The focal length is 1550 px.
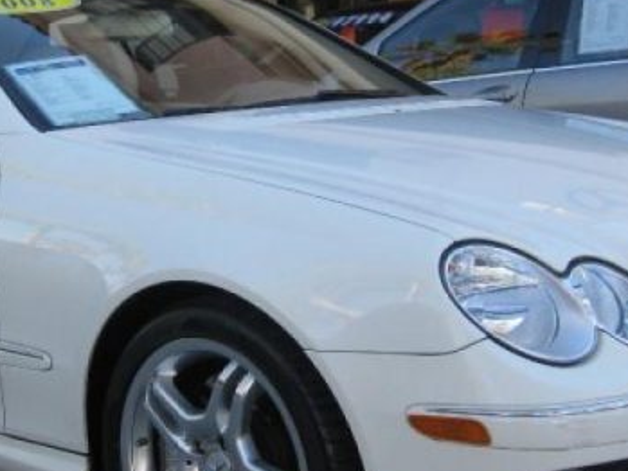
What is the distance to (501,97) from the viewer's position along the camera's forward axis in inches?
260

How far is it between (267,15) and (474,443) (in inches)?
94.1

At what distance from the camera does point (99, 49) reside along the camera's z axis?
14.1ft

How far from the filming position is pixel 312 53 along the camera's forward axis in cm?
488

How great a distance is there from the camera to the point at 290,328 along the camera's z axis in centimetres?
321

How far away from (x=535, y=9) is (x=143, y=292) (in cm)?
360

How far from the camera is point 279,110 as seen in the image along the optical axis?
4.25 m

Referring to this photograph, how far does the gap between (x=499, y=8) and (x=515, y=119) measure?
8.54ft

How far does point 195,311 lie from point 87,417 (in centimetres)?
48

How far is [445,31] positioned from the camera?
6931 millimetres

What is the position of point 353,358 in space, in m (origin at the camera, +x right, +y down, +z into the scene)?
(0.08, 0.25, 3.13)

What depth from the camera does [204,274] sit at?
11.0ft

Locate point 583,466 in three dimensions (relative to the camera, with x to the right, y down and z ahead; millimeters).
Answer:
(524, 449, 3058)

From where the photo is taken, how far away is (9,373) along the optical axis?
381 cm

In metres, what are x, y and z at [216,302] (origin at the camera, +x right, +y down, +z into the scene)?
(-0.21, 0.15, 3.38)

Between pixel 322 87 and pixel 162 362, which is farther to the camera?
pixel 322 87

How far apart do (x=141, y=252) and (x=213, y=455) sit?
0.49m

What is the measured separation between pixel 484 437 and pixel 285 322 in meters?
0.48

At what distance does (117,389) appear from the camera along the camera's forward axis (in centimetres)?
355
